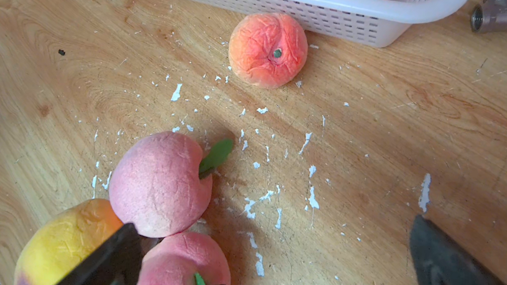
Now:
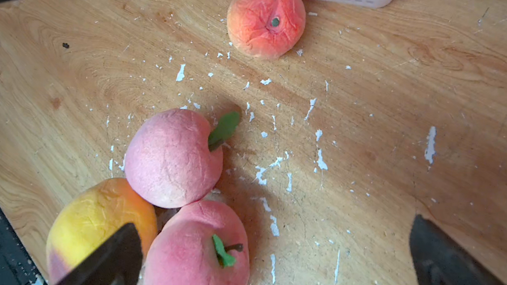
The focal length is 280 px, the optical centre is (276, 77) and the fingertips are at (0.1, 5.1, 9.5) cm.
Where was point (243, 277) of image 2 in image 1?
out of view
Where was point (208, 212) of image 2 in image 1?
[193, 246]
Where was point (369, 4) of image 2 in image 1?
[371, 44]
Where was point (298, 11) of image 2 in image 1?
[301, 45]
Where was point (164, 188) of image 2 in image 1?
[148, 217]
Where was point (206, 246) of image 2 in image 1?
out of view
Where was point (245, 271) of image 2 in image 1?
out of view
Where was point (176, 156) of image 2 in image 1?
[164, 184]
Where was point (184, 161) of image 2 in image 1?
[172, 189]
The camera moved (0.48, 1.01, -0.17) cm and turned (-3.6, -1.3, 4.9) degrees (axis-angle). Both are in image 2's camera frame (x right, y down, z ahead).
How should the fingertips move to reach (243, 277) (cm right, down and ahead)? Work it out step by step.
In image 1: out of view, so can't triangulate
Estimated depth ≈ 19.7 cm
Right of the camera ≈ -2.3 cm
Down from the camera ≈ 13.2 cm
From the fingertips = (right, down, depth) − fingertips = (-2.3, 13.2, 19.7) − (0.1, 5.1, 9.5) = (-2.4, 8.1, 10.2) cm
Is that point where the fingertips would close? no
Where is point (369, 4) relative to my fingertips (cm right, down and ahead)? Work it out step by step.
In image 1: (371, 44)
Lens distortion: small, but non-square pixels can throw off triangulation
Estimated depth ≈ 26.7 cm
Right of the camera ≈ 8.9 cm
Down from the camera ≈ -6.5 cm
From the fingertips = (right, down, depth) − fingertips = (8.9, -6.5, 26.7) − (0.1, 5.1, 9.5) = (8.8, -11.6, 17.2) cm
Is that point where the fingertips would close? no
